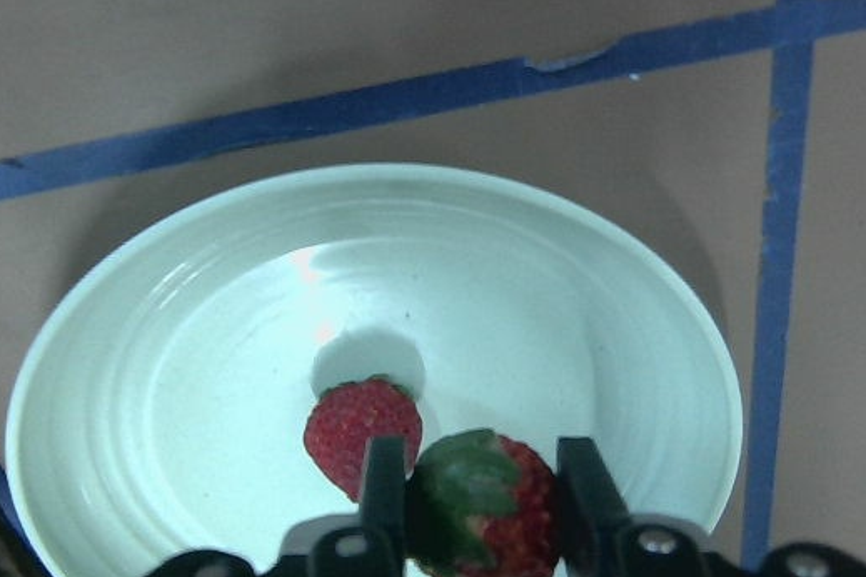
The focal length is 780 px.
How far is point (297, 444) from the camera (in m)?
0.227
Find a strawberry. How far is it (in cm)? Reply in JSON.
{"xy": [479, 494], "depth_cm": 14.3}
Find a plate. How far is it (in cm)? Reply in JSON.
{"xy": [528, 322], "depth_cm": 21.0}
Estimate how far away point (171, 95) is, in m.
0.177
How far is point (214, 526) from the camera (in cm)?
24.0
